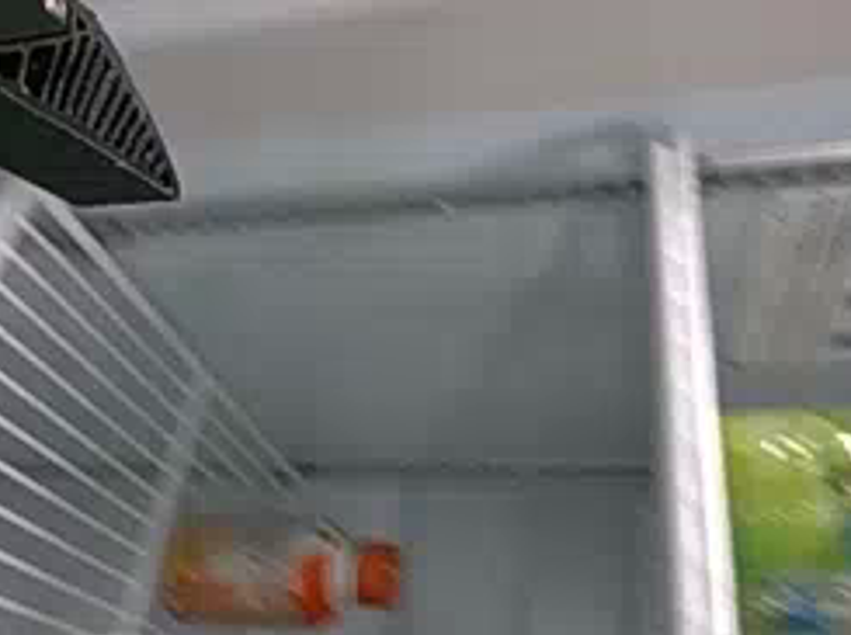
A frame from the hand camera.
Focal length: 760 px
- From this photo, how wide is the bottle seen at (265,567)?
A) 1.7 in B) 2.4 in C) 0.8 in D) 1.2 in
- B)
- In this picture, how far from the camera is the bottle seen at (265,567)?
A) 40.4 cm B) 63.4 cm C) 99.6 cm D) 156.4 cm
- A)
